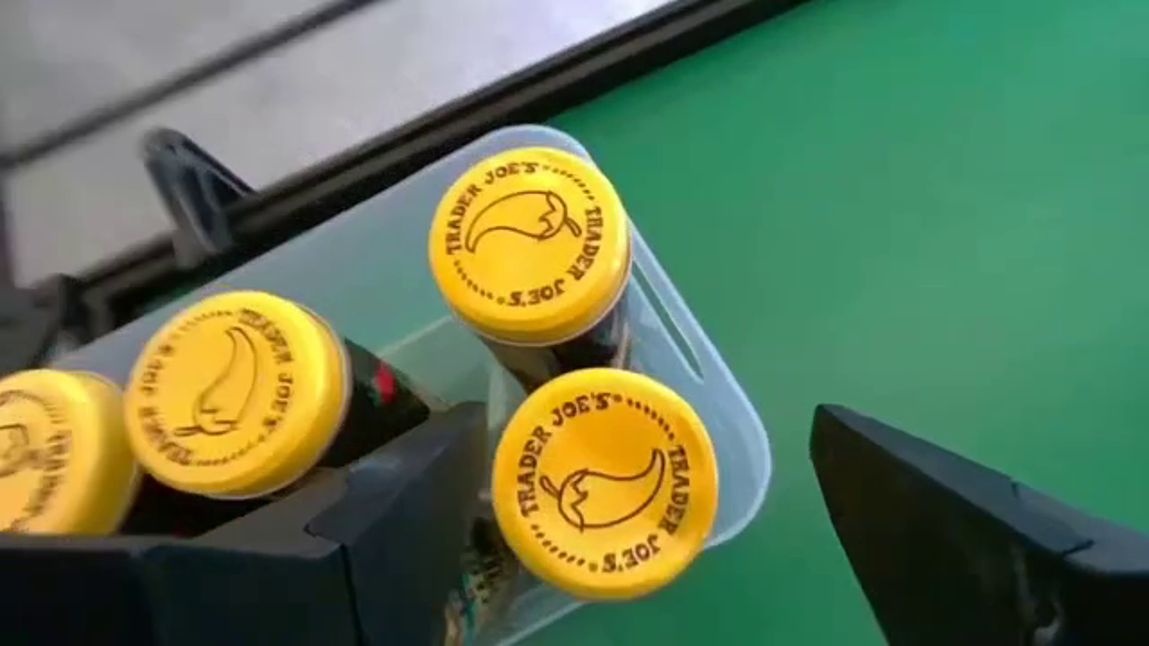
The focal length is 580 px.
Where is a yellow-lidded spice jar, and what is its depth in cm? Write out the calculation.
Pixel: (604, 476)
Endpoints: (605, 368), (605, 598)
Apparent span = 598 - 368 = 230 px
True span ~ 4.6 cm
Depth = focal length * true span / apparent span = 580 * 4.6 / 230 = 11.6 cm
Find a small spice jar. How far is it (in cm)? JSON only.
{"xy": [261, 401], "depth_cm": 13.2}
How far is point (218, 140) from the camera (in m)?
1.342
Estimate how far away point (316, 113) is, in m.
1.328
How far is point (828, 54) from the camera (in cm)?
27.8
